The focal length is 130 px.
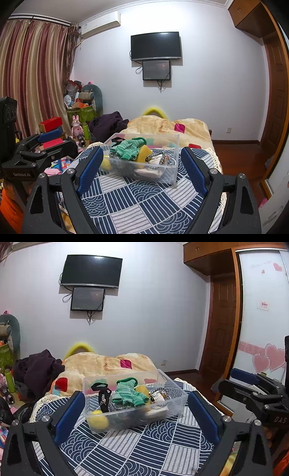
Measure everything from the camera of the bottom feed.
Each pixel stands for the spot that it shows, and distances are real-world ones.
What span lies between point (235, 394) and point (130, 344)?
1.700m

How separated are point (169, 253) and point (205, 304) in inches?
47.68

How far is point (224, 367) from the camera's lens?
1882 millimetres

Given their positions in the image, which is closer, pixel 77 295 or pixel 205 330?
pixel 77 295

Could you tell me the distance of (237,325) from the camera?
1071mm

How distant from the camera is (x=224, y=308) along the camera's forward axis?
180.2 cm

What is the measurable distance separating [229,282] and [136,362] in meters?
2.211

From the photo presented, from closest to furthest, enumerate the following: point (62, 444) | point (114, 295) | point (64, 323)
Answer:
1. point (62, 444)
2. point (64, 323)
3. point (114, 295)

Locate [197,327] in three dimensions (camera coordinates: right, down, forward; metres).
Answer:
(1.042, -0.607, 2.234)

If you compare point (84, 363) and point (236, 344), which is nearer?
point (84, 363)

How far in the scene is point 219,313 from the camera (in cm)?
192.4

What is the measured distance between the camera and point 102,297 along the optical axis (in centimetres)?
132.6

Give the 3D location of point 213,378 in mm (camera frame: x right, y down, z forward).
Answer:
(1315, 378, 2118)

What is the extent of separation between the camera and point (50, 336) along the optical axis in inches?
49.15

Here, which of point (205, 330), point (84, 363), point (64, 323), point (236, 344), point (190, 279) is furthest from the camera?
point (205, 330)

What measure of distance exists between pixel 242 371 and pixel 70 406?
0.254 metres

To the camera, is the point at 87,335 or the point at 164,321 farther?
the point at 164,321

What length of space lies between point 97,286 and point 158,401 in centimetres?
150.2

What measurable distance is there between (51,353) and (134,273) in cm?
155.0

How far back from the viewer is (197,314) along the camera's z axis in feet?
7.018

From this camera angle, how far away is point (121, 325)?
162.5 centimetres

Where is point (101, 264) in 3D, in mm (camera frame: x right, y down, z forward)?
(-512, -1175, 1172)

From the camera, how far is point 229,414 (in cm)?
114.3
